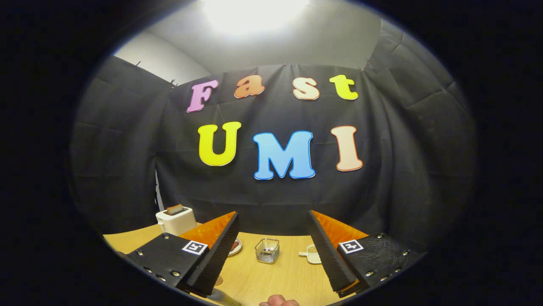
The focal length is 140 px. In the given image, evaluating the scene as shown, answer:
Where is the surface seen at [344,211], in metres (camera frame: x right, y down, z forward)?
(0.374, 0.328, 0.630)

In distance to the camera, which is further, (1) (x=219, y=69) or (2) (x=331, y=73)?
(1) (x=219, y=69)

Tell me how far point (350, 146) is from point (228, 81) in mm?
967

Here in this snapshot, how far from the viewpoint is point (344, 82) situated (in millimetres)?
727

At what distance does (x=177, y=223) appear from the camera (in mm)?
454

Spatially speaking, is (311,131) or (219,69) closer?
(311,131)

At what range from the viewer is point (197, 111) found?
2.739ft

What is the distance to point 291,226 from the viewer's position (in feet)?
2.156

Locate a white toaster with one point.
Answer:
(176, 219)

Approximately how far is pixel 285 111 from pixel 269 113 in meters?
0.091

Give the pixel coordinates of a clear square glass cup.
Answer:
(267, 250)

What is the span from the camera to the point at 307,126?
0.718m

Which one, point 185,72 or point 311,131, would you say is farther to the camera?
point 185,72

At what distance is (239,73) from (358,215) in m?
1.344

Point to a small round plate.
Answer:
(235, 246)

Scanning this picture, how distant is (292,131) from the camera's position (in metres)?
0.723

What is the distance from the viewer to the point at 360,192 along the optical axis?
2.067 ft

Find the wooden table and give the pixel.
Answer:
(271, 280)

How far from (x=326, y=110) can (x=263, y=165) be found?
0.503 m

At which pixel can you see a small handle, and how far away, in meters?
(303,254), 0.410 meters

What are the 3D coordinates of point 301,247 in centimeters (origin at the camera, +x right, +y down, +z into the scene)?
(12.0, 44.7, 48.6)

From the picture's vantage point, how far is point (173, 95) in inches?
36.15
